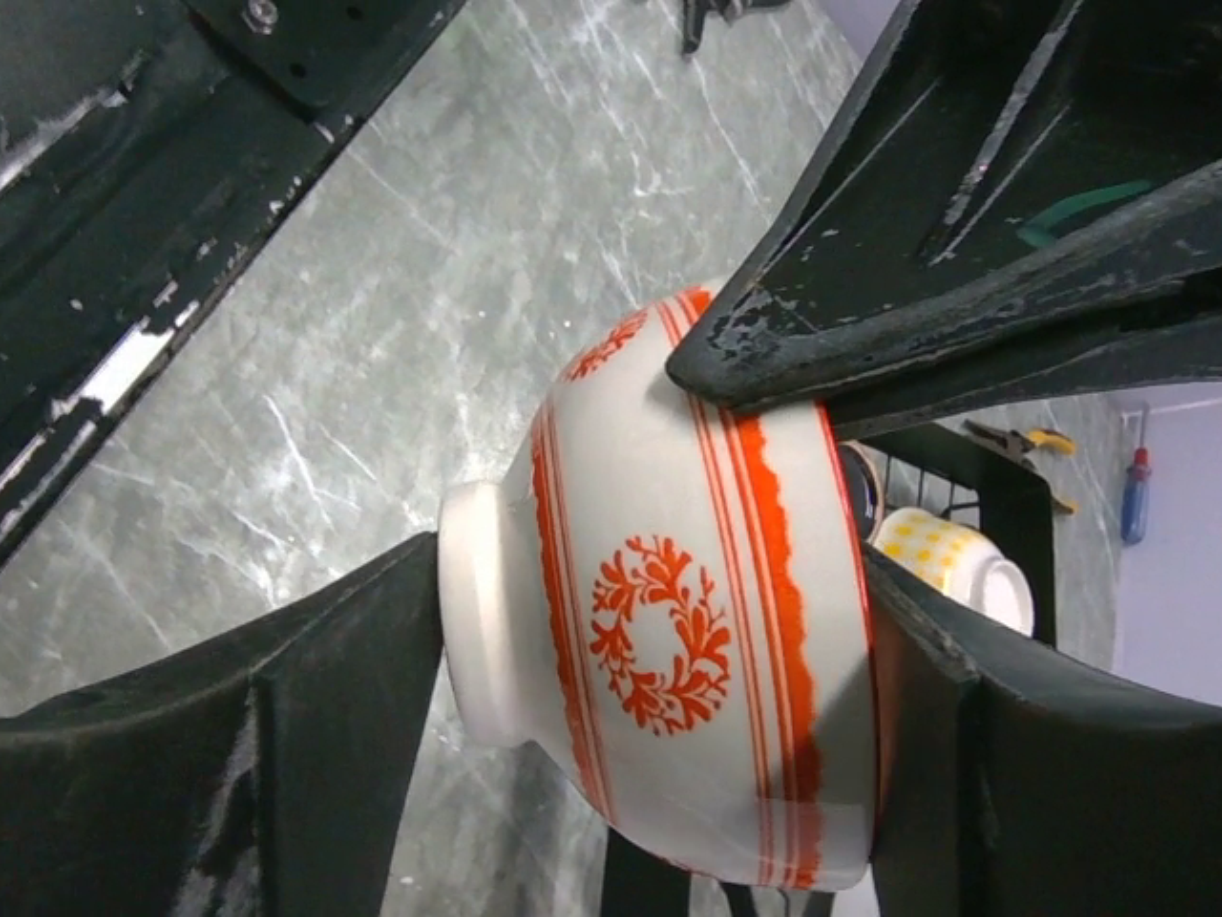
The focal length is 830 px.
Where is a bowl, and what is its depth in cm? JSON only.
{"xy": [652, 568], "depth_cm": 11.3}
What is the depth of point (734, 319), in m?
0.118
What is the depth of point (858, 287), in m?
0.113
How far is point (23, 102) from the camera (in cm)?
25.5
